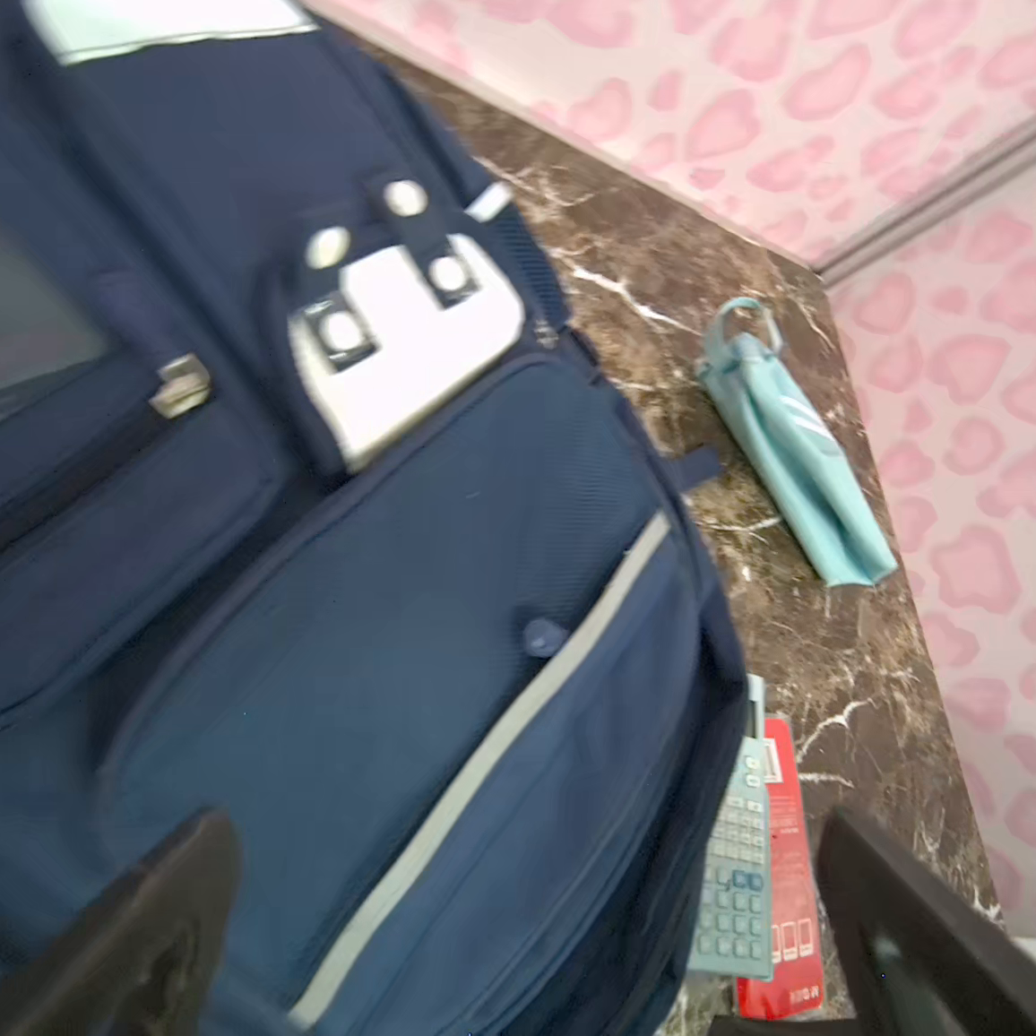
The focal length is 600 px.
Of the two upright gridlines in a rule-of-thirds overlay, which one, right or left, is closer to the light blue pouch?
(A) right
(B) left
(A) right

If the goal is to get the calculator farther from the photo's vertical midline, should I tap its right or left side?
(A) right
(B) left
(B) left

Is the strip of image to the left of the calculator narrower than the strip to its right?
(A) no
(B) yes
(A) no

